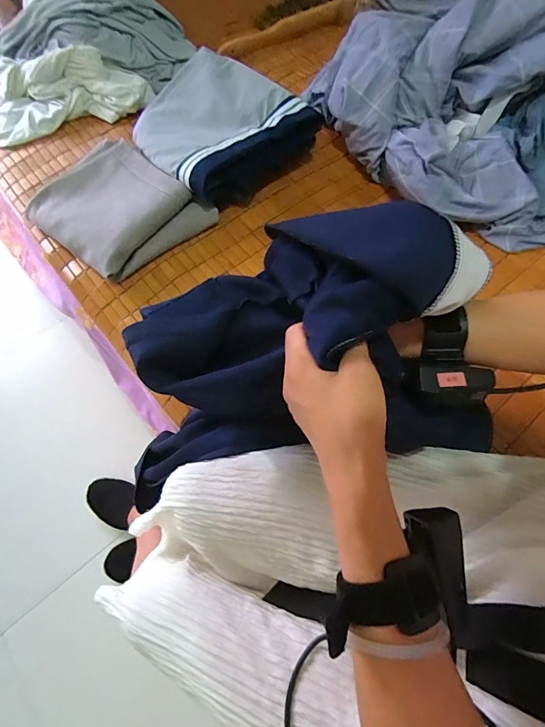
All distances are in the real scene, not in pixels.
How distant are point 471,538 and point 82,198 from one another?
2.200ft

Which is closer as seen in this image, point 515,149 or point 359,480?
point 359,480

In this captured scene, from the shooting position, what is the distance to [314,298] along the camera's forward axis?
10.39 inches

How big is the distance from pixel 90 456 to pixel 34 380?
0.28 meters

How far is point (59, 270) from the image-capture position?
24.51 inches

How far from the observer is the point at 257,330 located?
34.1 cm

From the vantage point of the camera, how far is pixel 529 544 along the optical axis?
0.29 metres

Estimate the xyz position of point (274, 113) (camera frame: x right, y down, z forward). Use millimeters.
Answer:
(3, -401, 615)

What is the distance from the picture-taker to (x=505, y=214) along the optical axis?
61.1 centimetres

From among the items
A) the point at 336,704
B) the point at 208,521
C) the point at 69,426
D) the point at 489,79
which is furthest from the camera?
the point at 69,426

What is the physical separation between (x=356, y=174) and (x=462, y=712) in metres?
0.73

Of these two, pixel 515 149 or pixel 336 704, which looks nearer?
pixel 336 704

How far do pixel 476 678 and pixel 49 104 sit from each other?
100.6cm

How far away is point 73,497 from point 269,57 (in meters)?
1.23

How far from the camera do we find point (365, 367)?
9.37 inches

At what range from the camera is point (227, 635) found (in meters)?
0.37

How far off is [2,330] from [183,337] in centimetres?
99.3

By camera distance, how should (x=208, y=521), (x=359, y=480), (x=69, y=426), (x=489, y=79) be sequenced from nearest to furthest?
1. (x=359, y=480)
2. (x=208, y=521)
3. (x=489, y=79)
4. (x=69, y=426)

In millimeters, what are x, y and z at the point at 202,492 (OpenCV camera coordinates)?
(-75, 139, 413)

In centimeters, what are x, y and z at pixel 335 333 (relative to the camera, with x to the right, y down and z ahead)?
(4.0, -1.9, 24.1)

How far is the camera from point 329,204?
669 millimetres

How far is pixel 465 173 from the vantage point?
24.61 inches

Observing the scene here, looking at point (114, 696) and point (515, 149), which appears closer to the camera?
point (515, 149)
